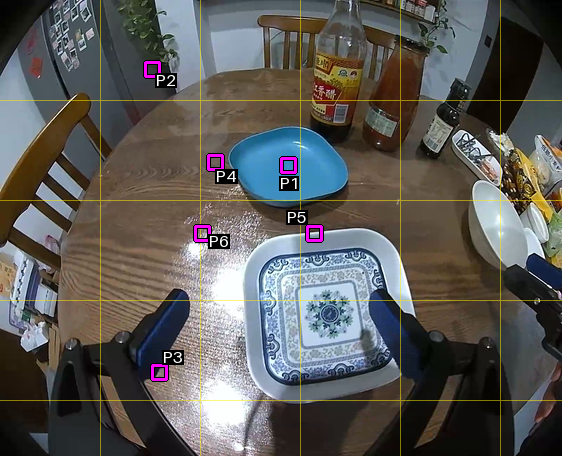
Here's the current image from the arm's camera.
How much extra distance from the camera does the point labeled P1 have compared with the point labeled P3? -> 12cm
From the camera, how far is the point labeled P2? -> 80cm
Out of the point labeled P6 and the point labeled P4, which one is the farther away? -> the point labeled P4
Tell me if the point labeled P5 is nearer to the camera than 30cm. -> yep
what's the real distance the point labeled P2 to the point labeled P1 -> 123cm
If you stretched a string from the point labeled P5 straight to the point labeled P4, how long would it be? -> 18cm
